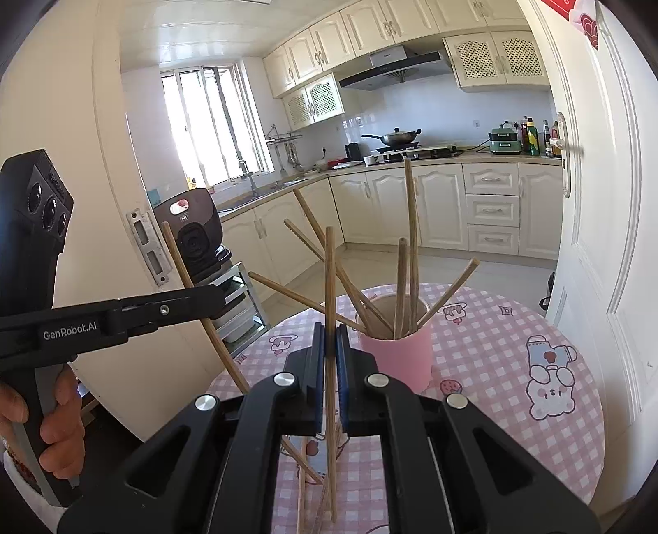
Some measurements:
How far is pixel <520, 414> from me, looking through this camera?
18.3 centimetres
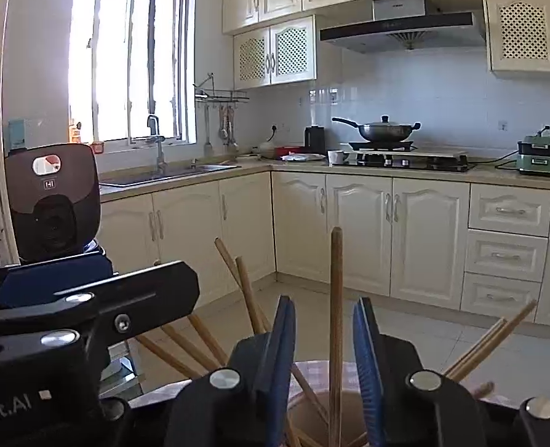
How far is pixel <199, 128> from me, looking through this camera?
256.8 centimetres
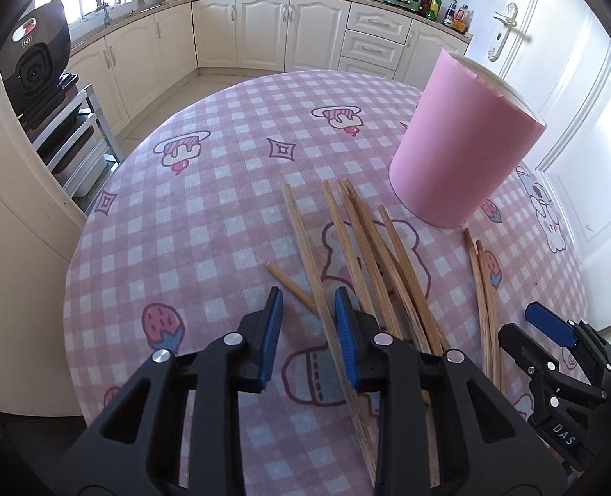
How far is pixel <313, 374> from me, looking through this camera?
11.1 centimetres
